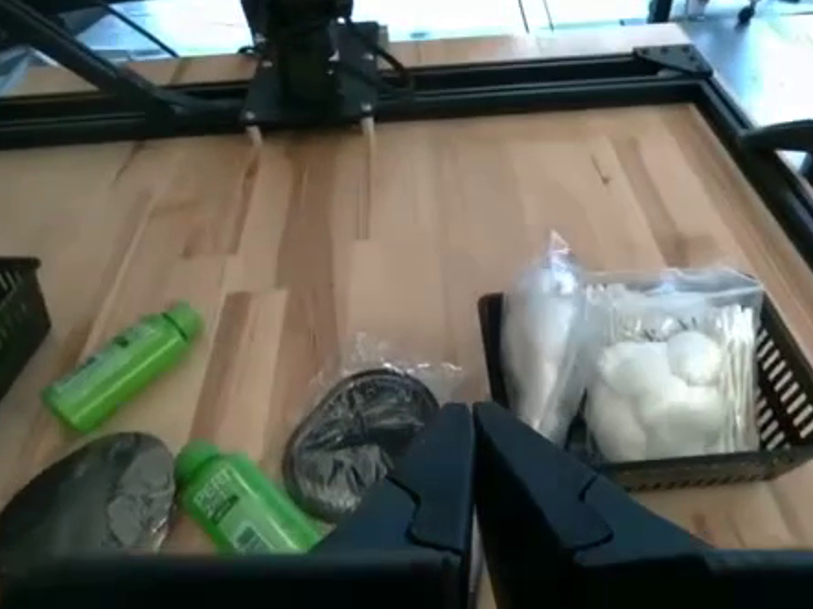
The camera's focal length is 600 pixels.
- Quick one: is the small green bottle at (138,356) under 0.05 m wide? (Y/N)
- Y.
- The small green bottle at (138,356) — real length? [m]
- About 0.096 m.
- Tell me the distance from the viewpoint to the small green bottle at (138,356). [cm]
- About 35.6 cm.
